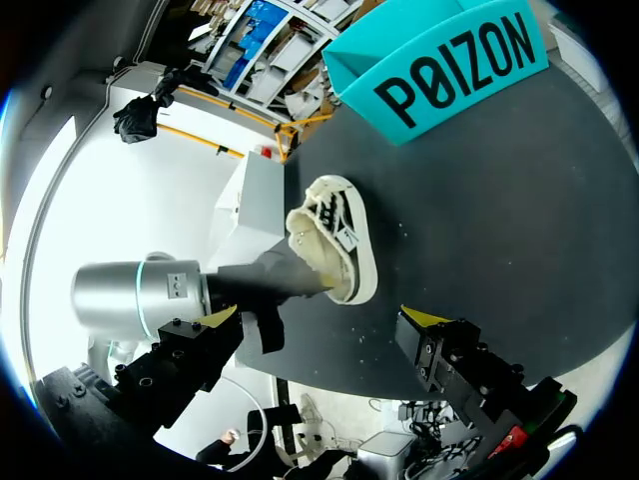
The sneaker at (326,227) is roughly 127mm across.
In camera coordinates, the white box at (270,80) has a depth of 1635mm.
Seen from the camera, the sneaker at (326,227) lies at a depth of 306mm.
